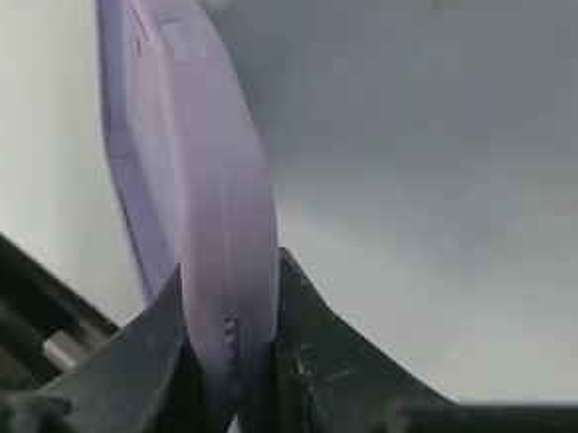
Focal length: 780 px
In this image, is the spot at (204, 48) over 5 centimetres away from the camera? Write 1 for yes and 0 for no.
1
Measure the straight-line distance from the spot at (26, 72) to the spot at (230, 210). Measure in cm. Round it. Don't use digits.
Twenty centimetres.
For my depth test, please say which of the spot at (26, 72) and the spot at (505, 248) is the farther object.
The spot at (26, 72).
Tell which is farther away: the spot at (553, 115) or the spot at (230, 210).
The spot at (553, 115).
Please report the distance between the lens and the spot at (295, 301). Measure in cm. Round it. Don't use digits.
Eleven centimetres.
